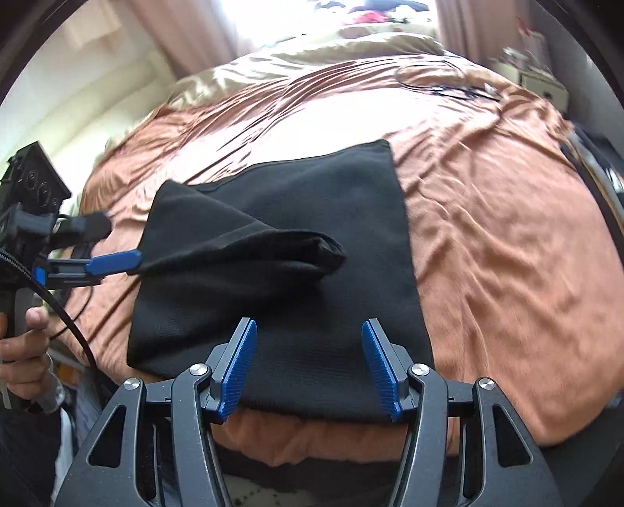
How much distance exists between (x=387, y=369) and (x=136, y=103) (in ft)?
5.376

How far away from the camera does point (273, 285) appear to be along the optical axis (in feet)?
0.659

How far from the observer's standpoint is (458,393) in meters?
0.070

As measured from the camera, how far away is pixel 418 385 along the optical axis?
74 millimetres

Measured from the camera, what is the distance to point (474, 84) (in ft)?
1.417

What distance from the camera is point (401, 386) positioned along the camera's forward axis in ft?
0.244

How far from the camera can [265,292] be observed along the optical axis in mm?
201

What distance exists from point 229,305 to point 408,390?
0.164 metres

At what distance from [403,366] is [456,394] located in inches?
0.98

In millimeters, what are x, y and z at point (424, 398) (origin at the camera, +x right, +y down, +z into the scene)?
(38, 44, 66)

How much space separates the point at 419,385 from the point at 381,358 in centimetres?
2.1

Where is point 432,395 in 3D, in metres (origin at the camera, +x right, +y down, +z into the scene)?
(0.041, 0.044, 0.066)

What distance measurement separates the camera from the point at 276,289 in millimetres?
202

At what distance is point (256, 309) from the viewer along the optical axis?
202 mm

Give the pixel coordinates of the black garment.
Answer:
[281,273]
